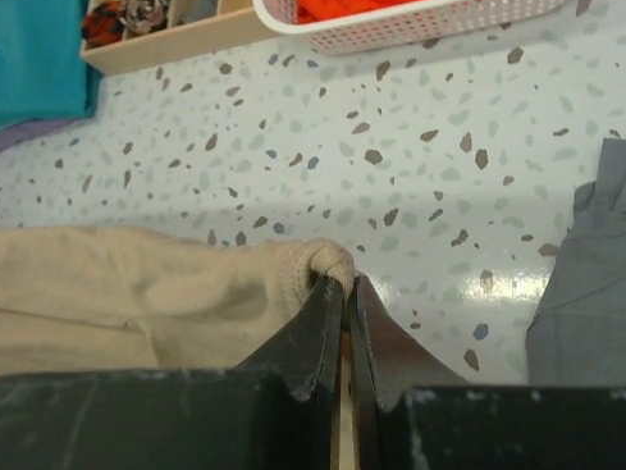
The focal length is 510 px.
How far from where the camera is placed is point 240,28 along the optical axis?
61.7cm

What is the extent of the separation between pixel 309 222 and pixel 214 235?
122mm

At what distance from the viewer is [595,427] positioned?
1.20 inches

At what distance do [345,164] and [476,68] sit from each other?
6.62 inches

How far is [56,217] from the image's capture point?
0.726 metres

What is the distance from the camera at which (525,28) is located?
1.596 feet

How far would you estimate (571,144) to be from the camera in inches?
17.41

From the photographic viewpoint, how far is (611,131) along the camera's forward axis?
1.410 feet

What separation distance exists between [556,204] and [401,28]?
0.230 meters

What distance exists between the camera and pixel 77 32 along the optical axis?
28.59 inches

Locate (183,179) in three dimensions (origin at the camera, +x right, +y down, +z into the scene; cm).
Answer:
(-16.0, -6.9, 63.9)

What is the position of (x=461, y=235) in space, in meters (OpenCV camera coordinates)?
(0.141, 0.000, 0.470)

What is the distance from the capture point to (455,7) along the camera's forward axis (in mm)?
452

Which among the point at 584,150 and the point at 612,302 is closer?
the point at 612,302

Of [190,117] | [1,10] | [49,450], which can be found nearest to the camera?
[49,450]

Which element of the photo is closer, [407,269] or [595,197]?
[595,197]

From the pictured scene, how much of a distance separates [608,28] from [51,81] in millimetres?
697

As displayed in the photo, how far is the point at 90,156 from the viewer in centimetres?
72.6

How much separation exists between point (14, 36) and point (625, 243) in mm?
815

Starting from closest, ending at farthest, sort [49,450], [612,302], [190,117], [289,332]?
[49,450] → [289,332] → [612,302] → [190,117]

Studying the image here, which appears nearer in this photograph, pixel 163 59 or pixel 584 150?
pixel 584 150

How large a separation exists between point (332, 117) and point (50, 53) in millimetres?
439

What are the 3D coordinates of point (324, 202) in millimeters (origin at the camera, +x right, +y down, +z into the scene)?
(13, -34, 543)
